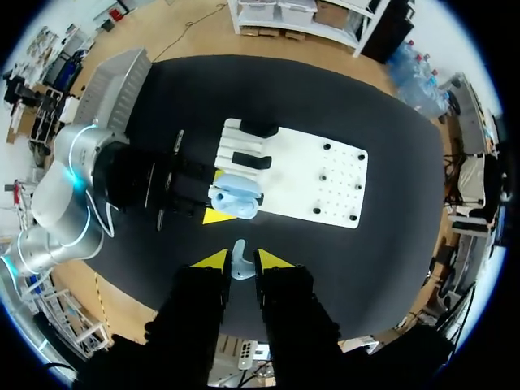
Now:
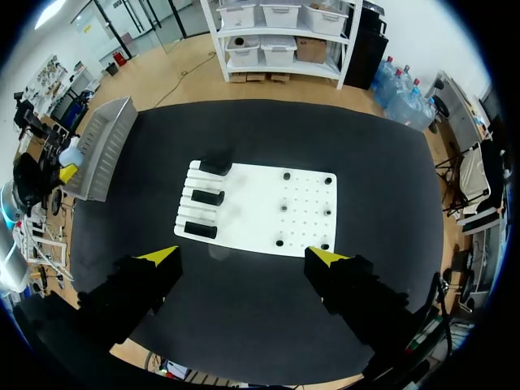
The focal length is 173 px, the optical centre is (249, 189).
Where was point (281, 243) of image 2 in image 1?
[318, 210]
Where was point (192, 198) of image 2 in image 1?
[233, 160]
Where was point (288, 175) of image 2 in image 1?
[328, 145]
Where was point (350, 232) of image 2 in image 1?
[373, 207]
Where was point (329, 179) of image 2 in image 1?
[362, 156]
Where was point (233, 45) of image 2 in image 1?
[248, 0]
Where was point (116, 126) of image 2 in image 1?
[128, 80]
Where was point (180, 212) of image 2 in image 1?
[217, 173]
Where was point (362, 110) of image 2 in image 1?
[377, 84]
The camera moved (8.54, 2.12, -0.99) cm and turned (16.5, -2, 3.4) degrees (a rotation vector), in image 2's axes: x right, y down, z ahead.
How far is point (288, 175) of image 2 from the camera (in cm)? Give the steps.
Match in image 1: (328, 145)
Lens distortion: too large to triangulate
Depth ≈ 30.0 cm
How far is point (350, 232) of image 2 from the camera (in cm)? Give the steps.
Match in image 1: (373, 207)
Lens distortion: too large to triangulate
Depth ≈ 27.1 cm
